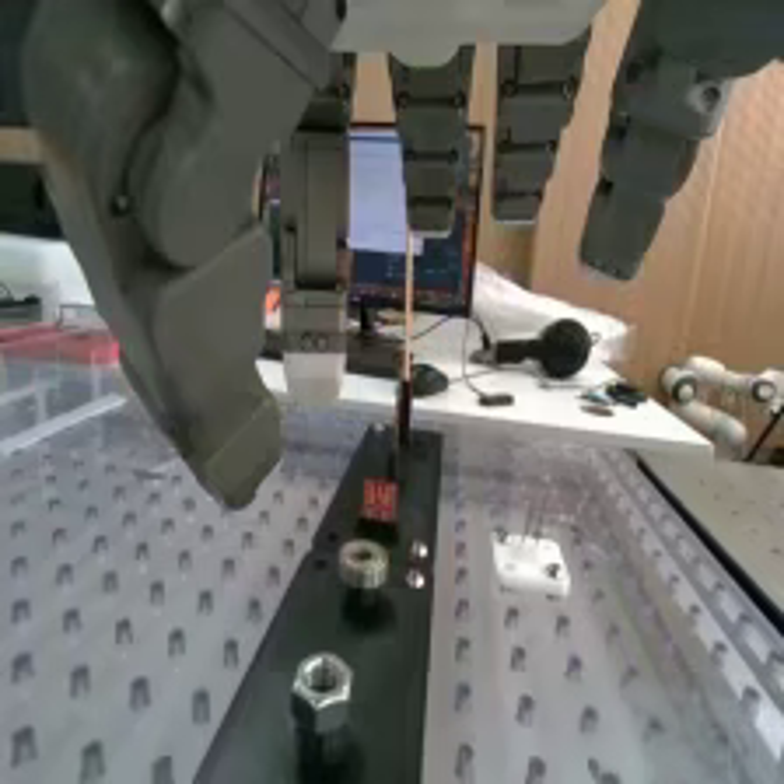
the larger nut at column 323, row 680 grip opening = 1.8 cm
